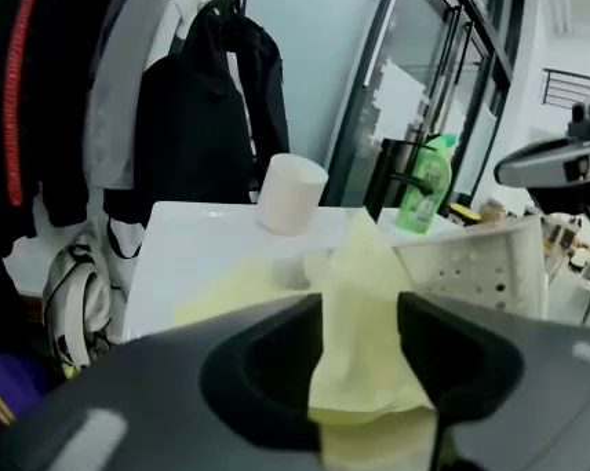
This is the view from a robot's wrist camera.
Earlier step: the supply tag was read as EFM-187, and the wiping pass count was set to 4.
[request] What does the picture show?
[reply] A dark gripper holds a pale yellow cloth or paper-like sheet over a white surface, with a white roll, a green bottle and a perforated basket nearby.
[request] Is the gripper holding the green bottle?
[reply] No, the gripper is holding a pale yellow sheet.
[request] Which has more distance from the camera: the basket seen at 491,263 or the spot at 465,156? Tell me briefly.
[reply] The spot at 465,156 lies farther out.
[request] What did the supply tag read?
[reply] The supply tag read EFM-187.
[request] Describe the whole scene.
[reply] In the foreground, two dark gripper fingers hold a pale yellow sheet in front of a white table with a white roll on it. A green bottle and a cream basket with holes are to the right. Dark and grey jackets hang at the left, and glass doors with dark frames stand in the background.
